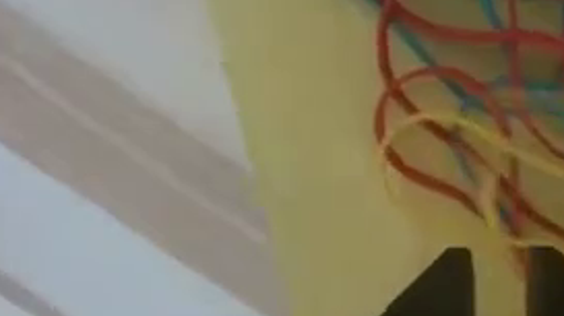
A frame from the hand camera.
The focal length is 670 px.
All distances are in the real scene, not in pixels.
spatial distance point x=350, y=240 to point x=246, y=300 = 3.8 centimetres
point x=408, y=27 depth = 17.6 centimetres
distance camera to point x=246, y=300 = 20.9 centimetres
point x=408, y=21 z-depth = 17.5 centimetres
point x=372, y=114 distance from lens = 18.4 centimetres
point x=391, y=60 to point x=174, y=44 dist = 6.2 centimetres
point x=391, y=60 z distance from camera = 17.9 centimetres
